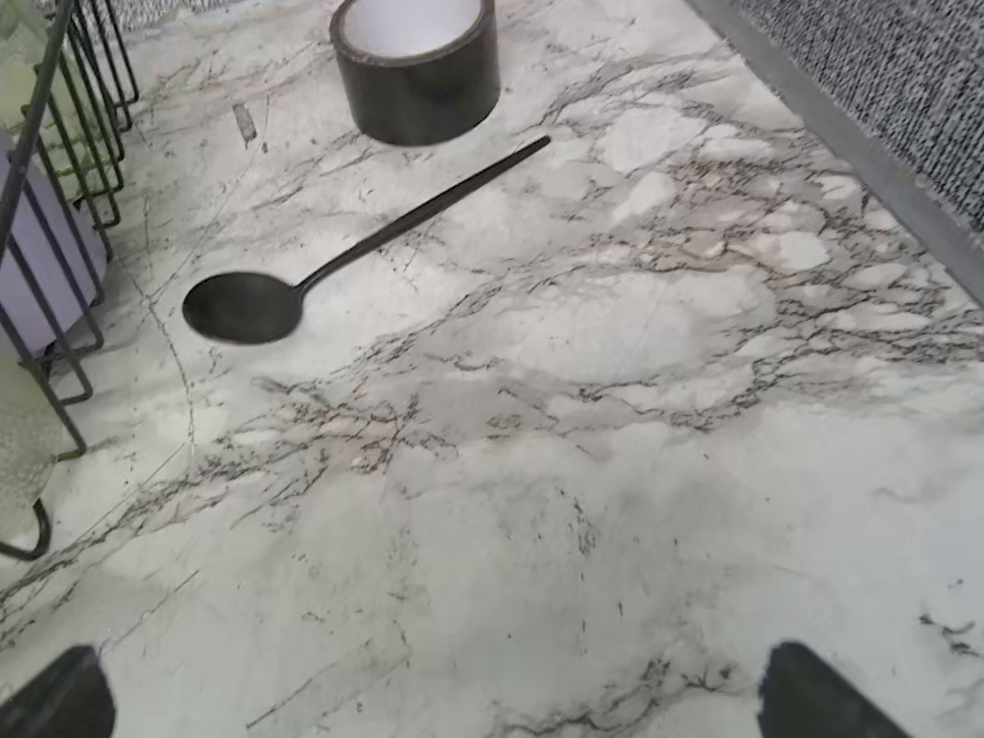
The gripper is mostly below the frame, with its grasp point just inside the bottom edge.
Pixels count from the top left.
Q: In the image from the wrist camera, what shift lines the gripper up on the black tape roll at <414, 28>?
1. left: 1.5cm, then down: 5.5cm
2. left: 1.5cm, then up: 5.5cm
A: 2.
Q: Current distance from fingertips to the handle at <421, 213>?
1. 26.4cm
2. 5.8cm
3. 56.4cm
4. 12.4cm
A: 1.
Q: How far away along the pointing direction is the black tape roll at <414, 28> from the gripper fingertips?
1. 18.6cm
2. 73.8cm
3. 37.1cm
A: 3.
